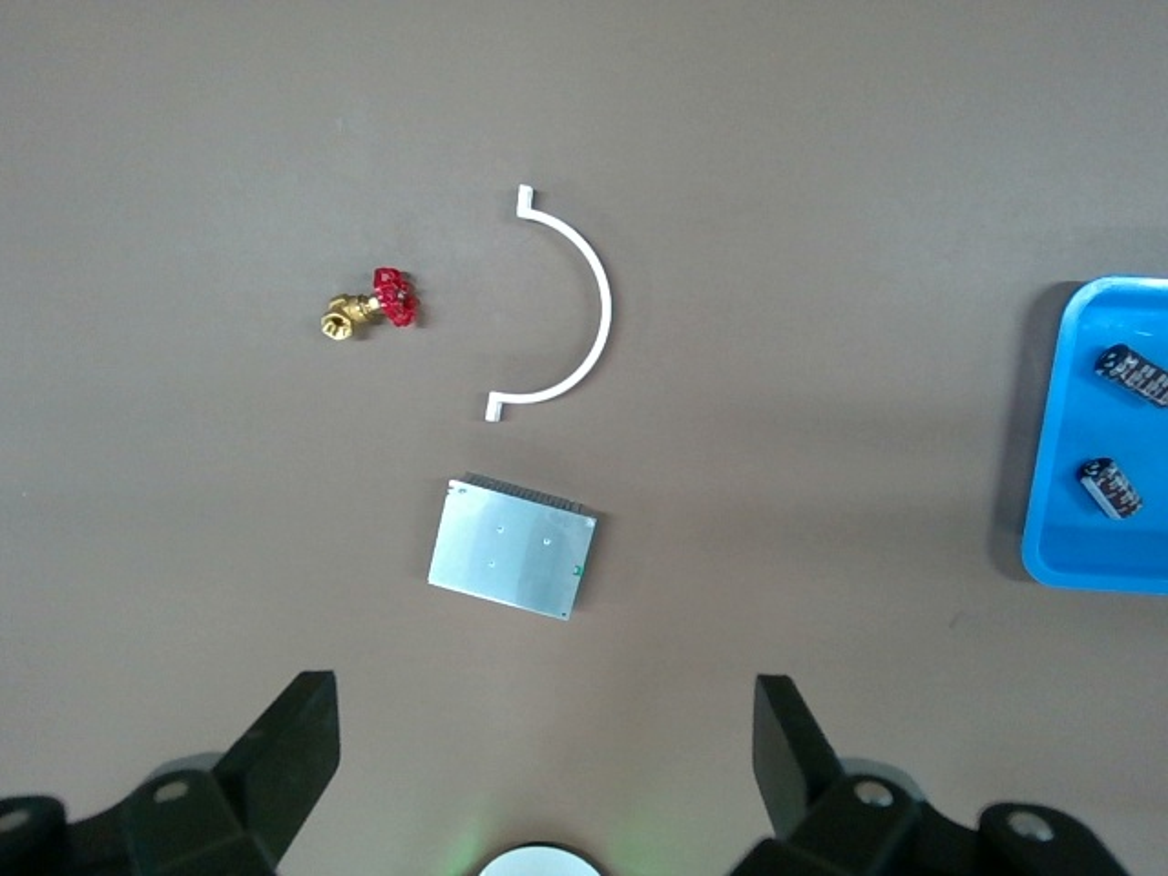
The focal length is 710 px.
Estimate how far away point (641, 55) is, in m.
0.57
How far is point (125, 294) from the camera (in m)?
0.63
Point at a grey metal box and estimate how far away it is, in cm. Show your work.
Position in the image: (513, 546)
Opposite edges: (440, 525), (584, 564)
Apparent size = √((584 - 440)² + (564 - 525)²) = 149 px
True size ≈ 13.0 cm
Depth = focal length × true size / apparent size = 710 × 13.0 / 149 = 61.9 cm
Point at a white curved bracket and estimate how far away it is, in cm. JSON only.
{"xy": [497, 400], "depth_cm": 60.7}
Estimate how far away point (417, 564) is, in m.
0.66
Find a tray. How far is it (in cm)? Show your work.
Position in the image: (1081, 548)
Opposite edges: (1095, 281), (1095, 588)
Apparent size = 588 - 281 = 307 px
True size ≈ 26.0 cm
Depth = focal length × true size / apparent size = 710 × 26.0 / 307 = 60.1 cm
